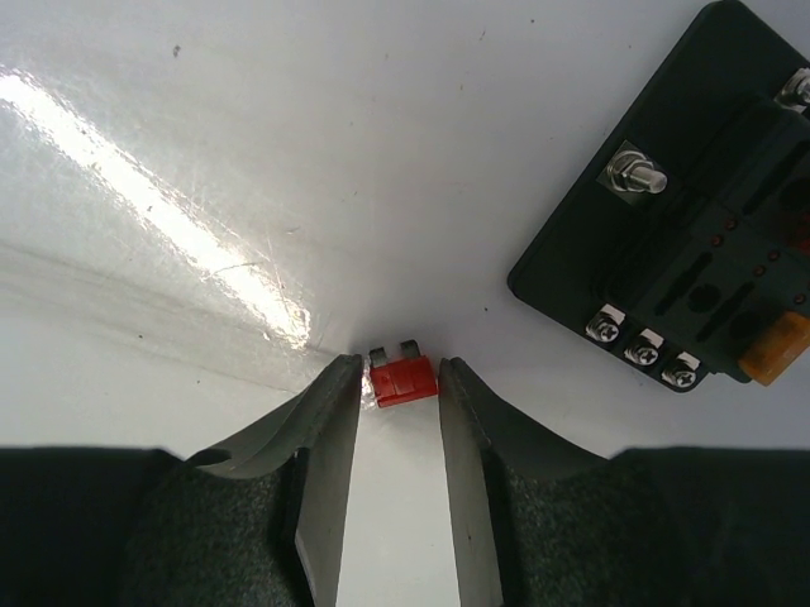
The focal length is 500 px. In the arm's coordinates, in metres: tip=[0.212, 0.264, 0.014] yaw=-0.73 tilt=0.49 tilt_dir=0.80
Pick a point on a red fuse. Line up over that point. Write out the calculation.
Red fuse: pixel (406, 380)
Spot straight below the gripper: (389, 366)
Error right in the image ~ 0.005 m
Error up in the image ~ -0.001 m
Image right, in the arm's axes = (cos(yaw), sin(yaw)) = (cos(-0.73), sin(-0.73)) = (0.745, -0.667)
Image up, in the arm's axes = (-sin(yaw), cos(yaw)) = (0.667, 0.745)
Move = error right * image right + error up * image up = 0.005 * (0.745, -0.667) + (-0.001) * (0.667, 0.745) = (0.003, -0.004) m
Goal = tip + move = (0.212, 0.264) + (0.003, -0.004) = (0.215, 0.260) m
Distance to move = sqrt(0.003**2 + (-0.004)**2) = 0.005 m
Already lined up (within 0.02 m)? 0.005 < 0.02, so yes
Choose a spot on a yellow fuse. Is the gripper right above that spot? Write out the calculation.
Yellow fuse: pixel (786, 340)
Spot straight below the gripper: (389, 366)
Error right in the image ~ 0.099 m
Error up in the image ~ 0.019 m
Image right, in the arm's axes = (cos(yaw), sin(yaw)) = (cos(-0.73), sin(-0.73)) = (0.745, -0.667)
Image up, in the arm's axes = (-sin(yaw), cos(yaw)) = (0.667, 0.745)
Move = error right * image right + error up * image up = 0.099 * (0.745, -0.667) + 0.019 * (0.667, 0.745) = (0.086, -0.052) m
Goal = tip + move = (0.212, 0.264) + (0.086, -0.052) = (0.298, 0.212) m
Distance to move = sqrt(0.086**2 + (-0.052)**2) = 0.100 m
Lined up (within 0.02 m)? 0.100 >= 0.02, so no
